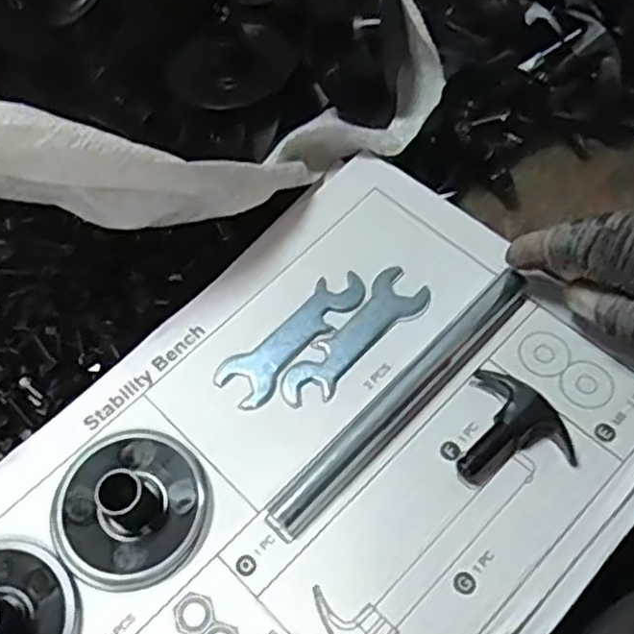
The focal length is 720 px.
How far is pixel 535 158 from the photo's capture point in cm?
47.3

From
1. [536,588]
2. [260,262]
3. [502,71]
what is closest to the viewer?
[536,588]

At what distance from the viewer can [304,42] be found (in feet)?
1.395

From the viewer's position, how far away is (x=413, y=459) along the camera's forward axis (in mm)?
347

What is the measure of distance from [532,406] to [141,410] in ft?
0.628

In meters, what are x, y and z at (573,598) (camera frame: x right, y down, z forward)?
(0.111, 0.121, 0.312)

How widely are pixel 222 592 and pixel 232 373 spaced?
0.356ft

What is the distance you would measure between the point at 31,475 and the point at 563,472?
0.836ft

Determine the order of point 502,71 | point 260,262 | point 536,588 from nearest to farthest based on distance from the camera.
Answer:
point 536,588 < point 260,262 < point 502,71

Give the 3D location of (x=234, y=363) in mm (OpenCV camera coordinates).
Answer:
(-43, 24, 375)

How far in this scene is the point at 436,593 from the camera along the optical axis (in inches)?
12.40

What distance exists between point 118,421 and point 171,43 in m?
0.218

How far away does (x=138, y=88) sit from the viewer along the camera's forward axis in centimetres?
41.2

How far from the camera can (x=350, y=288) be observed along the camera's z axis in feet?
1.285

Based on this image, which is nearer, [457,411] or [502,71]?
[457,411]

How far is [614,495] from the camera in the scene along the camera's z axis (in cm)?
33.3

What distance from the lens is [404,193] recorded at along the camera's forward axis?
42.0 centimetres

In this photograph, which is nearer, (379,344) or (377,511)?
(377,511)

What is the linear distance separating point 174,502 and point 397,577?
10.9 cm

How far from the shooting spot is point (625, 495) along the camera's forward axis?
33.3 centimetres

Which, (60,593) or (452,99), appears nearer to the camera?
(60,593)

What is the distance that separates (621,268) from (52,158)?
0.826 feet

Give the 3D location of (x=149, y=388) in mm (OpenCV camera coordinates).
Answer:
(-87, 37, 371)
